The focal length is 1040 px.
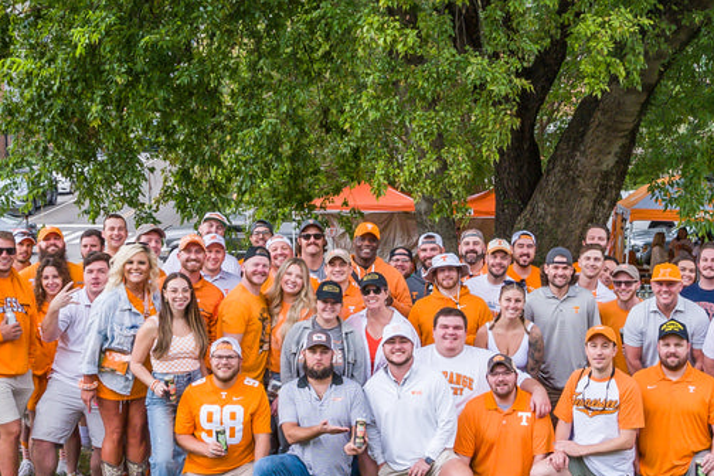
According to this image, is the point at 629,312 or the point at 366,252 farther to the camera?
the point at 366,252

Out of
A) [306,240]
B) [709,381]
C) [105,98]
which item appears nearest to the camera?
[709,381]

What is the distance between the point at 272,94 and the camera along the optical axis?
10522mm

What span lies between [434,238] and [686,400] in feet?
10.1

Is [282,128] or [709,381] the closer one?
[709,381]

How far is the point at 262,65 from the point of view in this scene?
1075cm

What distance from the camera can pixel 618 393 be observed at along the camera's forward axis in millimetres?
6817

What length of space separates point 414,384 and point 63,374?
255 cm

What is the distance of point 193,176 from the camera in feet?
37.0

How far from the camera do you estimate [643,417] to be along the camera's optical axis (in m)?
6.89

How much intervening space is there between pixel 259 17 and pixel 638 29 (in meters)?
4.00

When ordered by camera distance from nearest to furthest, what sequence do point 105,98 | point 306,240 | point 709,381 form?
point 709,381, point 306,240, point 105,98

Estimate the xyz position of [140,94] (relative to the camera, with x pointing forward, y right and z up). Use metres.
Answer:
(10.65, -2.17, 1.46)

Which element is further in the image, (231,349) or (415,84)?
(415,84)

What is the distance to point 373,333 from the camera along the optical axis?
7.46 meters

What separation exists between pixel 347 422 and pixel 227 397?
0.82 meters

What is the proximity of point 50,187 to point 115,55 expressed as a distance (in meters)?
1.73

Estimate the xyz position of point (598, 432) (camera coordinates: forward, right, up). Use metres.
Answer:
(6.83, 1.59, -1.28)

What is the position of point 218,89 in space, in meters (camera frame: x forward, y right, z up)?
(11.35, -1.49, 1.61)

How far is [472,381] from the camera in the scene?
23.1 ft

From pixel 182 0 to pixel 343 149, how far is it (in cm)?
259

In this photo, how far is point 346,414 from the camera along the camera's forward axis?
23.0ft

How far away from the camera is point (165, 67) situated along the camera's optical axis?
10.9m
